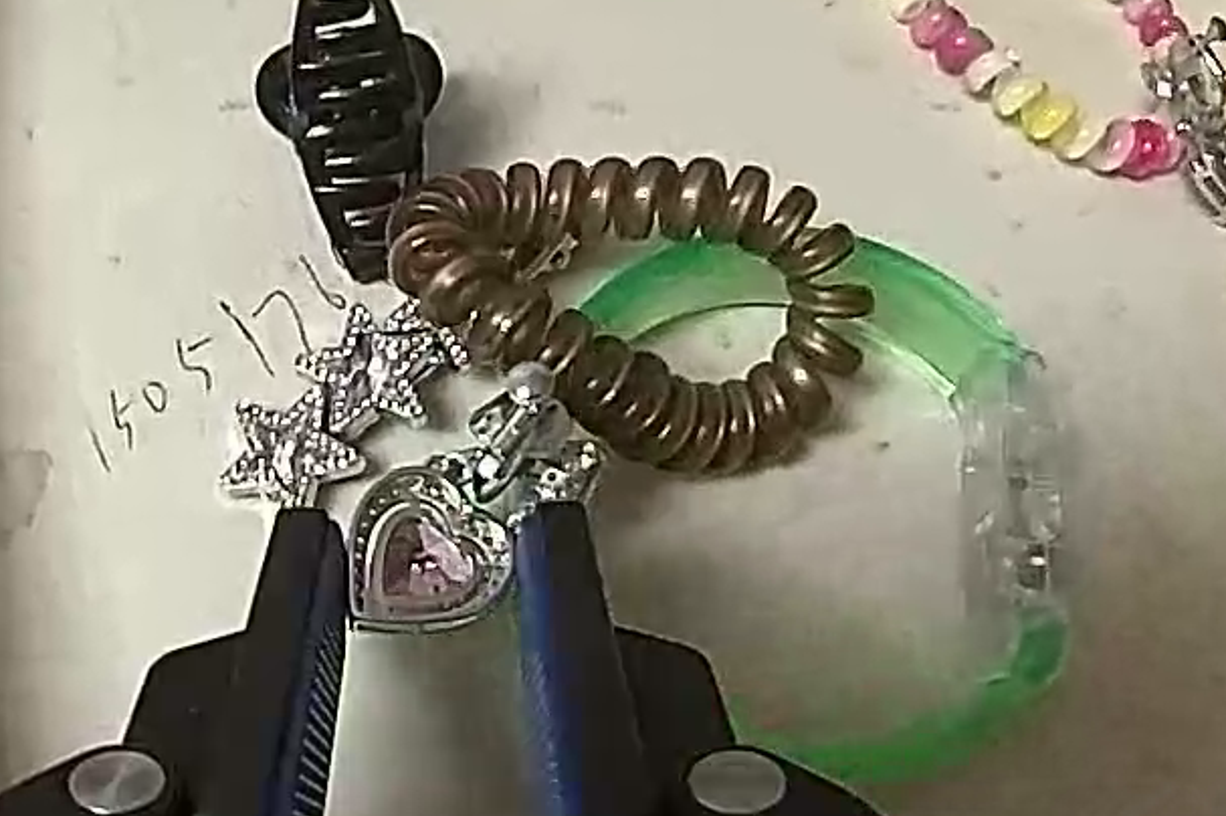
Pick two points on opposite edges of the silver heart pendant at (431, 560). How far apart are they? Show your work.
Actual size: about 1.9 cm
Opposite edges: (431, 467), (431, 629)
Size in pixels = 629 - 467 = 162 px
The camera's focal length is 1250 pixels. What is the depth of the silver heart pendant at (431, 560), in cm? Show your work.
Depth = focal length * actual size / size in pixels = 1250 * 1.9 / 162 = 14.7 cm
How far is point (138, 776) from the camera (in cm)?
7.9
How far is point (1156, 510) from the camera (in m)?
0.155
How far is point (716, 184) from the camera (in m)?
0.156
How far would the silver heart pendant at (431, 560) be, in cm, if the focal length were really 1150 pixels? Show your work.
Depth = focal length * actual size / size in pixels = 1150 * 1.9 / 162 = 13.5 cm
